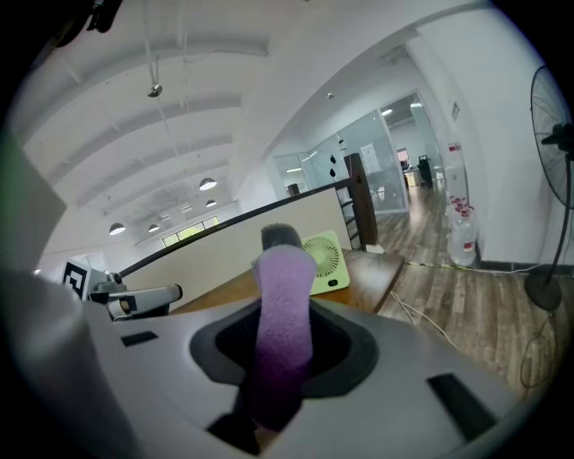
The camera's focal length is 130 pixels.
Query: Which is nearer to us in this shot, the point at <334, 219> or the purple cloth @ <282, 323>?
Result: the purple cloth @ <282, 323>
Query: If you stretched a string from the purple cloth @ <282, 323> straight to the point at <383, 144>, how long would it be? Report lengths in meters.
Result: 3.586 meters
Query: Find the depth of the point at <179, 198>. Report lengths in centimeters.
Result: 451.8 centimeters
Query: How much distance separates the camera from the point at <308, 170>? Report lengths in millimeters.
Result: 4046 millimeters
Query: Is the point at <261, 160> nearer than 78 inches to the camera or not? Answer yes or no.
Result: no
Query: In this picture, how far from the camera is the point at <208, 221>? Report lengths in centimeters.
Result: 515.4 centimeters
